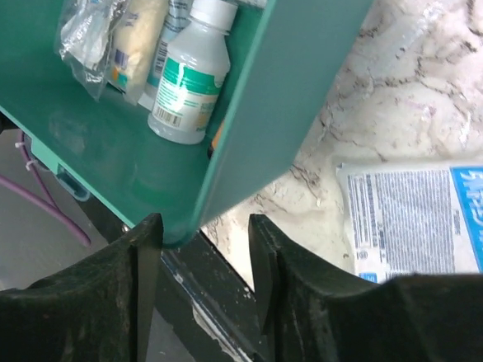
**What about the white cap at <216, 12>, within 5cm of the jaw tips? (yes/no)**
No.

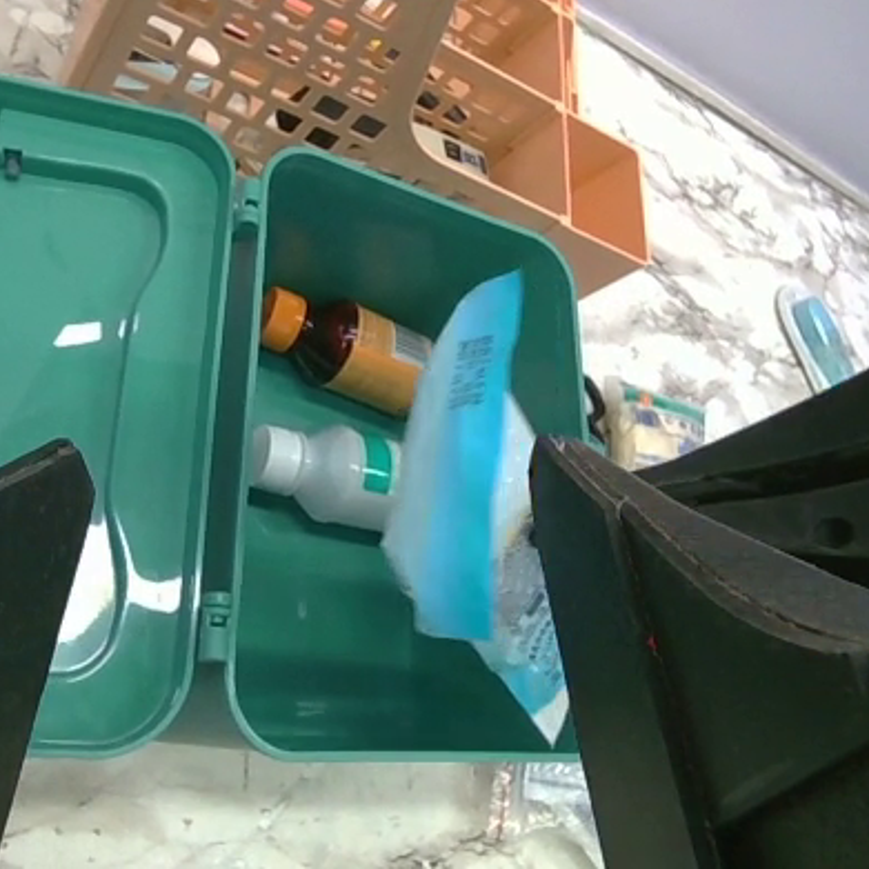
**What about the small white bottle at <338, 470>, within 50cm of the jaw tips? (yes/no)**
Yes.

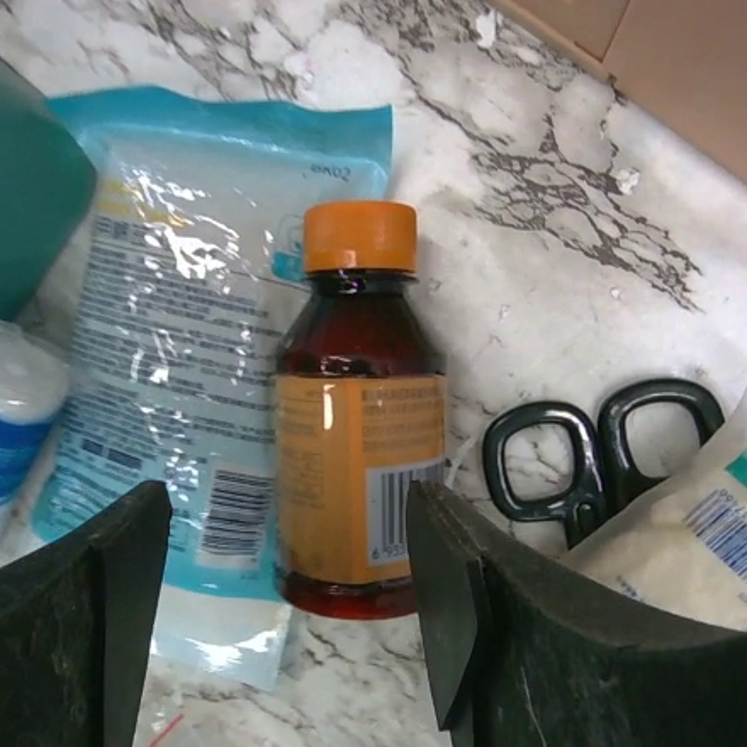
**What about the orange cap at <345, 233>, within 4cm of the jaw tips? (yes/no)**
No.

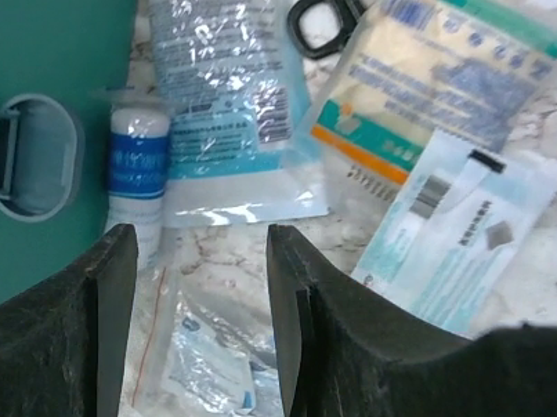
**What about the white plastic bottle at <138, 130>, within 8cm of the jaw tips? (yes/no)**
No.

